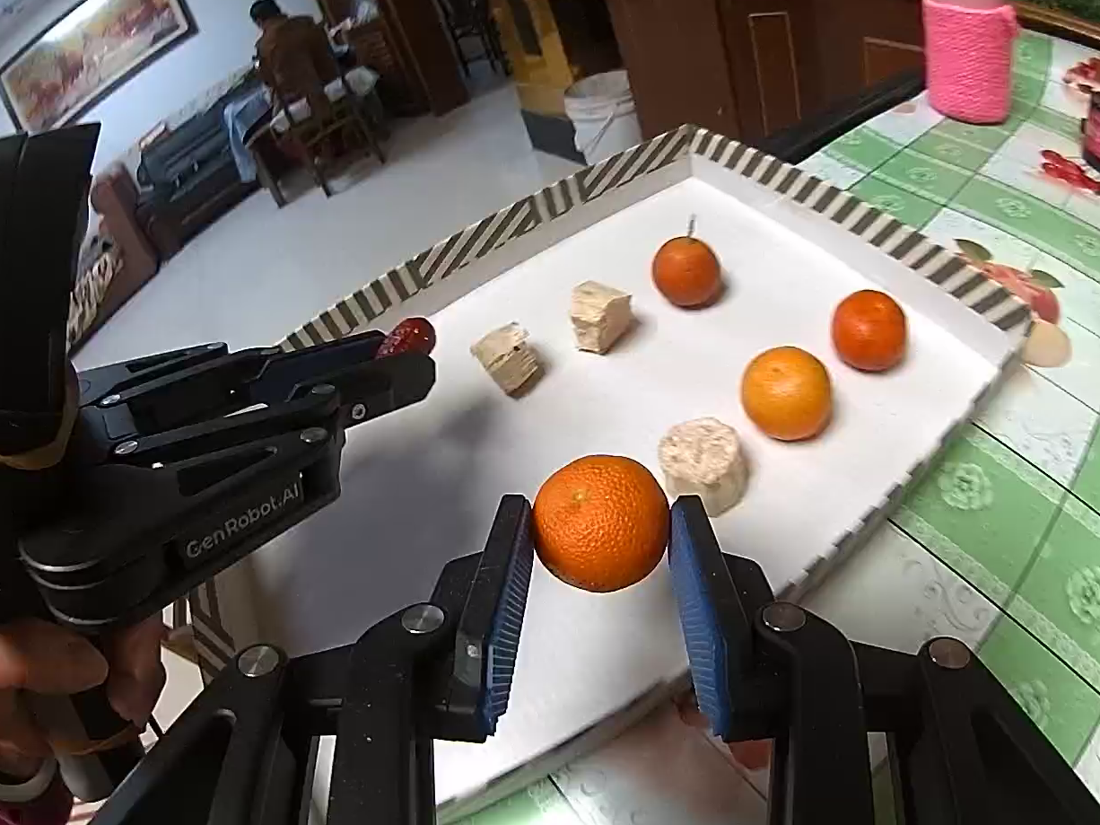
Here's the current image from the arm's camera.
Question: To nest the red date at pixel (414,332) onto the orange at pixel (603,514), which horizontal direction must the red date move as the camera sees it: right or left?
Answer: Right

Question: Which wording, closer to or farther from, turns 'the red date is ___ the lens than the orange at pixel (603,514)' into a correct statement?
Answer: Farther from

Question: To have a horizontal scan of the image reach the red date only after the orange at pixel (603,514), should it begin at the right or left edge?
Answer: Right

Question: Does the orange at pixel (603,514) fail to be farther from the lens than the red date?
Answer: Yes

